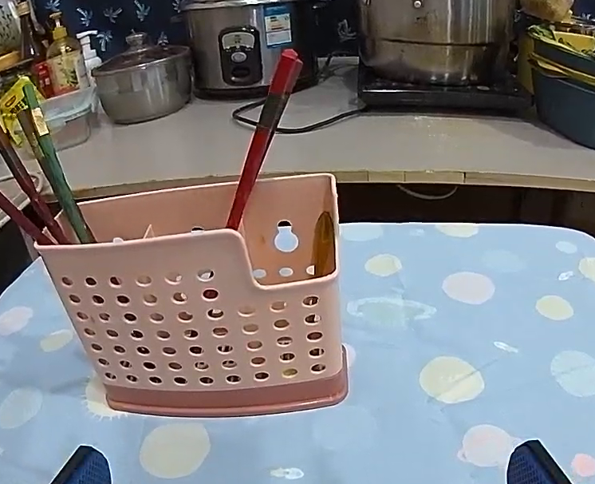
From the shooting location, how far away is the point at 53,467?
11.76 inches

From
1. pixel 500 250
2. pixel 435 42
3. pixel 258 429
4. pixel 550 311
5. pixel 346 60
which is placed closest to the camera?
pixel 258 429

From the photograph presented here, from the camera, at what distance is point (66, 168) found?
702mm

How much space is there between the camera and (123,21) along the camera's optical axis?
1.10m

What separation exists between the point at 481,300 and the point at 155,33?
3.444 ft

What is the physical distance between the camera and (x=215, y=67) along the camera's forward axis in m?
0.84

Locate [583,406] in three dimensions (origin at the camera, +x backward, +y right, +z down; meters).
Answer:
(-0.295, 0.204, 0.110)

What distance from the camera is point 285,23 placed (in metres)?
0.81

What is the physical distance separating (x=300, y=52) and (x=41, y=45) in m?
0.60

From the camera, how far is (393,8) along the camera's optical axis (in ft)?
2.21

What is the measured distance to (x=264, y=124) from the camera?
239 millimetres

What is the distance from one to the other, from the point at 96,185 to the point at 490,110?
1.978ft

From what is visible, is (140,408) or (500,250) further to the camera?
(500,250)

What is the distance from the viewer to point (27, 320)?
0.45 meters

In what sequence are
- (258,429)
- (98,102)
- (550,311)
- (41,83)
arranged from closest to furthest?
(258,429)
(550,311)
(98,102)
(41,83)

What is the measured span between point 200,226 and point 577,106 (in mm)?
565

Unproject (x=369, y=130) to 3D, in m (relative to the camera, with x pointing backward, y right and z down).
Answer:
(-0.692, 0.101, -0.161)

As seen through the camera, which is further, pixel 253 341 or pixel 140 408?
pixel 140 408

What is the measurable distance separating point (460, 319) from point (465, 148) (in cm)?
31.2

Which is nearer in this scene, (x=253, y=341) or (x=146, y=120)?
(x=253, y=341)

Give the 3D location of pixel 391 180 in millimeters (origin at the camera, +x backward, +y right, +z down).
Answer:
(-578, 110, -74)

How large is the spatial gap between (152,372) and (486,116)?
2.132 feet

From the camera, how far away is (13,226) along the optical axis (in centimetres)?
63.8
